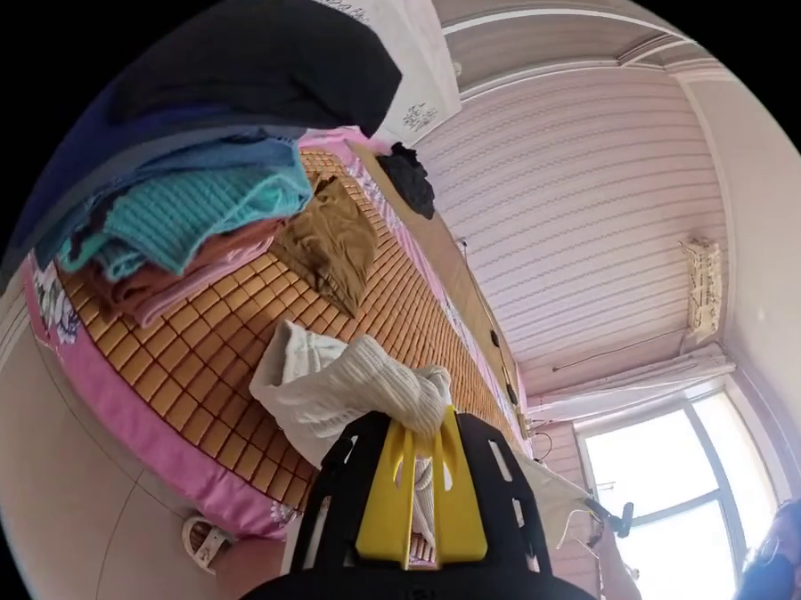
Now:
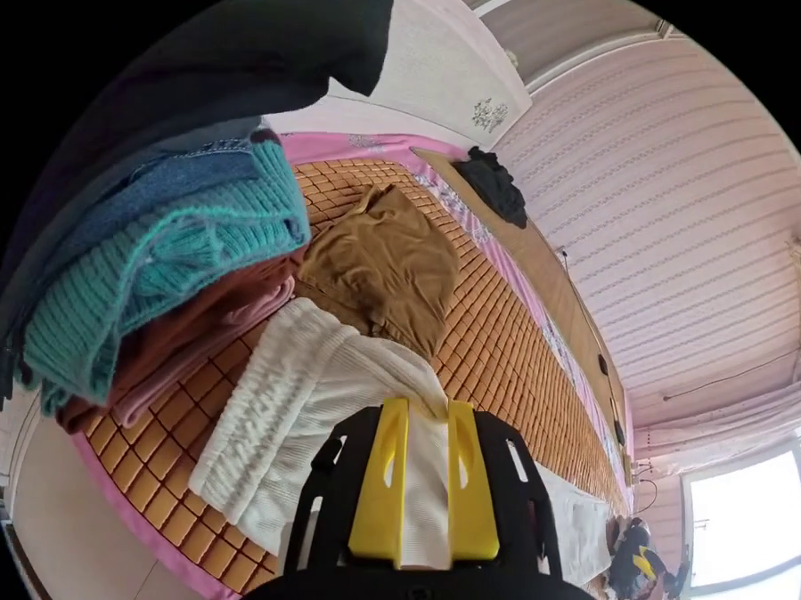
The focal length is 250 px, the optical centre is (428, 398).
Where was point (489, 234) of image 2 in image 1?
[400, 222]
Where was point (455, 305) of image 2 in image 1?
[373, 273]
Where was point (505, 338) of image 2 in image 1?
[410, 303]
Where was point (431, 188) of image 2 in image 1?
[358, 178]
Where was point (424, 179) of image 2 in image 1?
[353, 170]
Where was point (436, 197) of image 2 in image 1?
[361, 187]
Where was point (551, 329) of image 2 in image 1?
[447, 303]
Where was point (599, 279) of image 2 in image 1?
[494, 266]
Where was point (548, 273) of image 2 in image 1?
[448, 259]
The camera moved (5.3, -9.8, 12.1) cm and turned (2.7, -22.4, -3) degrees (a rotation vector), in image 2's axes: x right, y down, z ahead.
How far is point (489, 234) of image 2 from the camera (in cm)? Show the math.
Match in image 1: (400, 222)
Lens distortion: too large to triangulate
Depth by eye ≈ 69.4 cm
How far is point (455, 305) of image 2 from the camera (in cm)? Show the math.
Match in image 1: (373, 273)
Lens distortion: too large to triangulate
Depth by eye ≈ 44.7 cm
